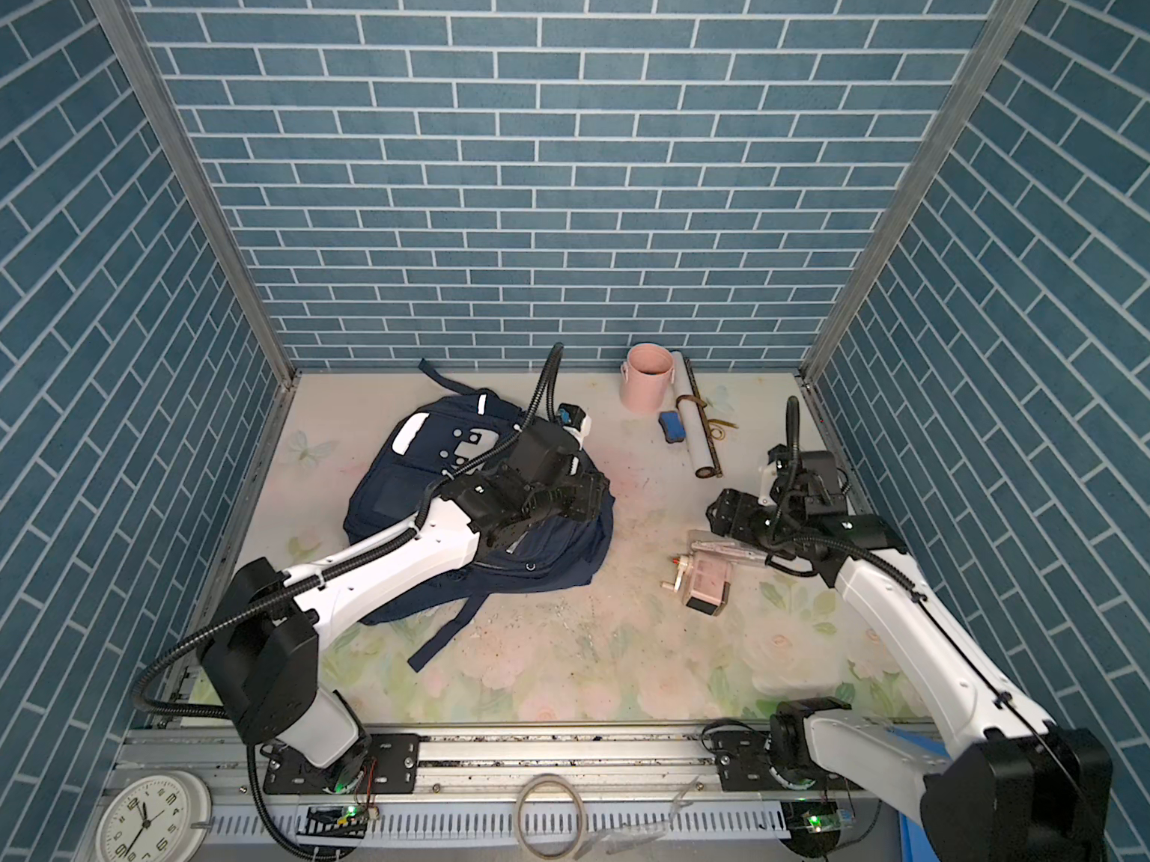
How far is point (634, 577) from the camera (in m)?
0.94
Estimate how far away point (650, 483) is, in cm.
105.4
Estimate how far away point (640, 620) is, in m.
0.89
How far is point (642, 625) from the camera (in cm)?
88.5
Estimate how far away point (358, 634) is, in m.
0.87
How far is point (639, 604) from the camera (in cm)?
90.5
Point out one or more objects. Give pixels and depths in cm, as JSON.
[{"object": "blue whiteboard eraser", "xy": [674, 430], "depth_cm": 112.2}, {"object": "pink metal bucket cup", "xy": [647, 373], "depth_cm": 109.1}, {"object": "rolled white paper scroll", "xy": [693, 417], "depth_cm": 112.9}]
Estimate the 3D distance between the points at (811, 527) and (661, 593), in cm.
36.6
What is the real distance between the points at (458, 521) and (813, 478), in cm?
39.8
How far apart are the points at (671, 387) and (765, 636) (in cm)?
53.3
